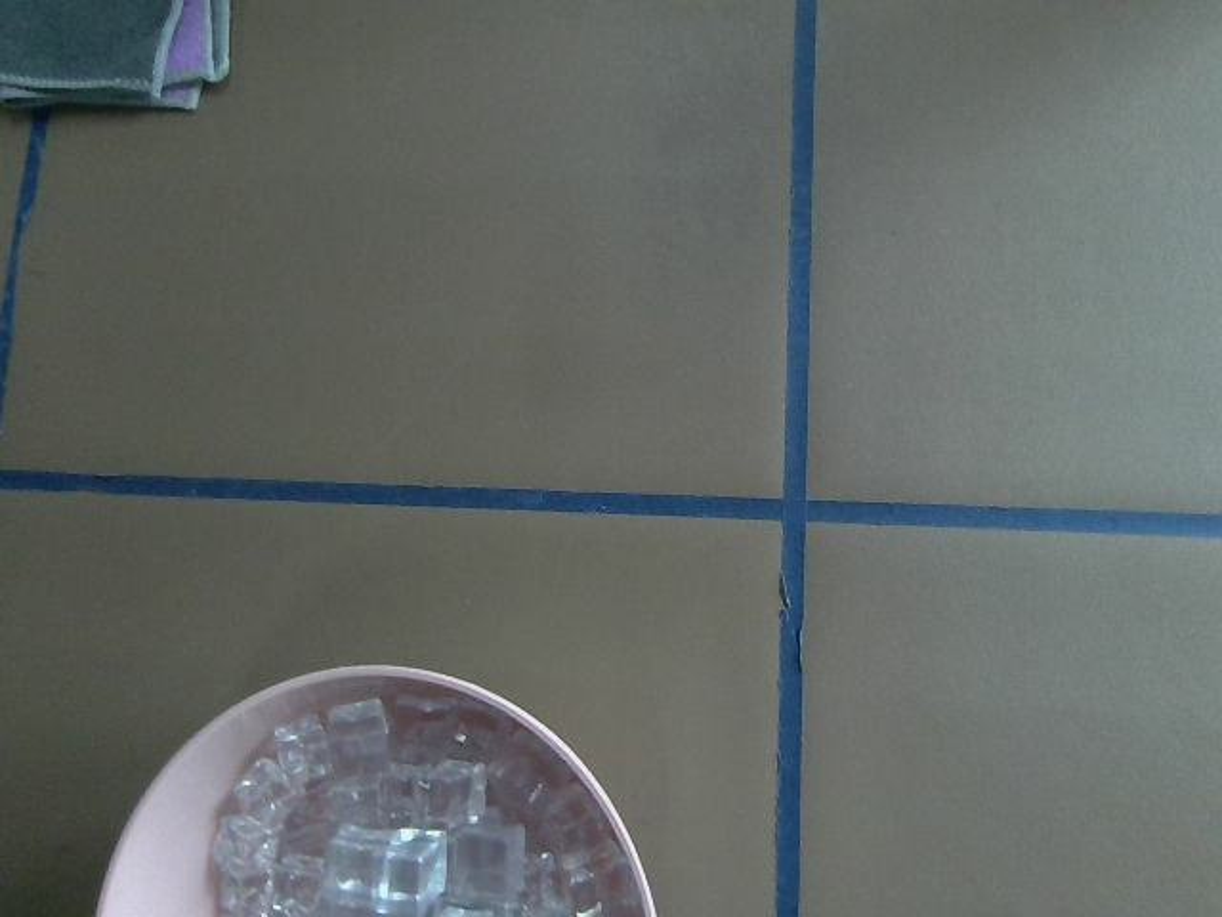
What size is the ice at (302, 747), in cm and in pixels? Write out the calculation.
Physical size ~ 2.6 cm
Opposite edges: (292, 724), (318, 781)
Size in the image = sqrt((318 - 292)**2 + (781 - 724)**2) = 63 px
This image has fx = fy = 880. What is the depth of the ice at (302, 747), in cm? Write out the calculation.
Depth = focal length * physical size / size in the image = 880 * 2.6 / 63 = 36.3 cm
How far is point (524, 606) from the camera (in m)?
0.410
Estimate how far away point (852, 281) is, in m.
0.416
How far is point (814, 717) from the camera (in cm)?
39.0
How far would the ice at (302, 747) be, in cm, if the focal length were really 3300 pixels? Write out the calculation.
Depth = focal length * physical size / size in the image = 3300 * 2.6 / 63 = 136.2 cm
